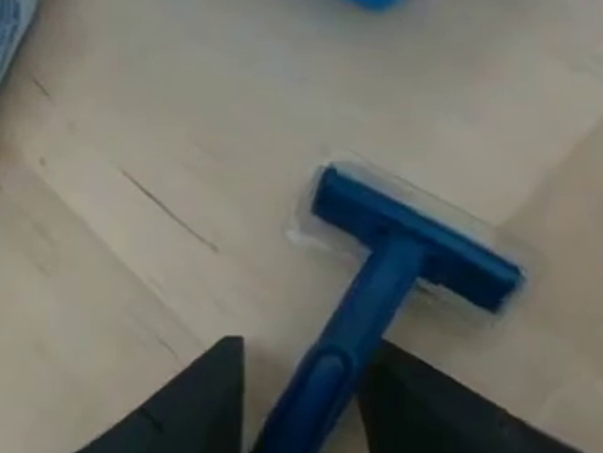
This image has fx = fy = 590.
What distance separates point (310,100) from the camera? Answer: 4.9 inches
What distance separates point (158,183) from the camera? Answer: 4.9 inches
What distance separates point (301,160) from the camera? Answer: 4.8 inches
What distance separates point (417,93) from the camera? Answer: 4.9 inches
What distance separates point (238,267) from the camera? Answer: 4.7 inches
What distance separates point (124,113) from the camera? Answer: 5.1 inches
